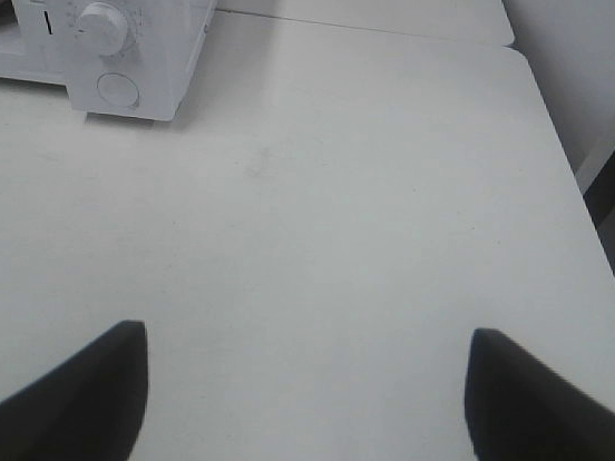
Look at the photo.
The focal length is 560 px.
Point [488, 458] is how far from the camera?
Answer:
Its depth is about 11 centimeters.
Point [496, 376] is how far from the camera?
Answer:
Its depth is about 11 centimeters.
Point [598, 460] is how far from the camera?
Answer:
Its depth is about 8 centimeters.
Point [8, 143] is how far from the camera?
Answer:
Its depth is about 50 centimeters.
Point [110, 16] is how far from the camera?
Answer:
Its depth is about 43 centimeters.
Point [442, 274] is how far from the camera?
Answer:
Its depth is about 44 centimeters.
